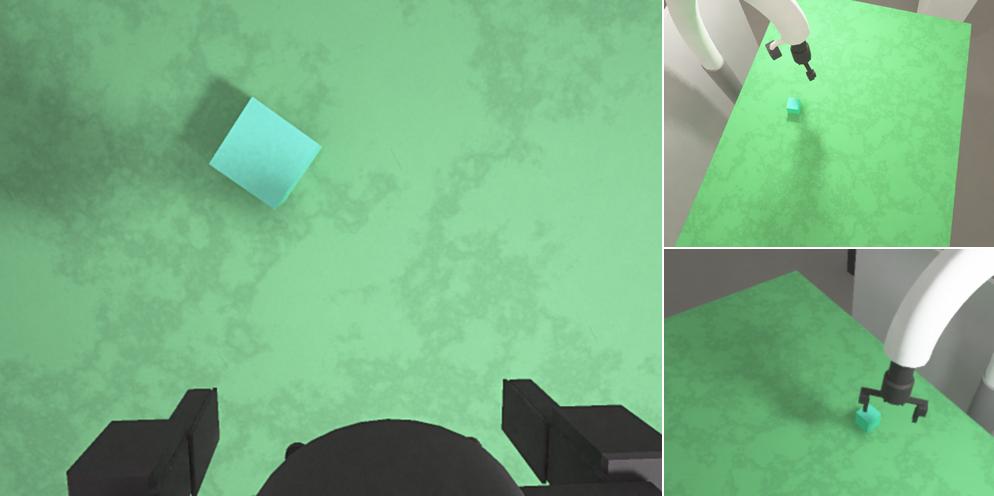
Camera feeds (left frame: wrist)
the surface at <379, 119> camera depth: 28 centimetres
the surface at <272, 101> to the cube @ <265, 154> dist: 5 centimetres
estimated 3D distance, the surface at <379, 119> to the surface at <265, 323>: 15 centimetres
the cube @ <265, 154> range from camera: 25 centimetres
distance from the surface at <284, 328> to the surface at <649, 280>: 24 centimetres
the surface at <134, 8> / the surface at <320, 172> distance: 14 centimetres
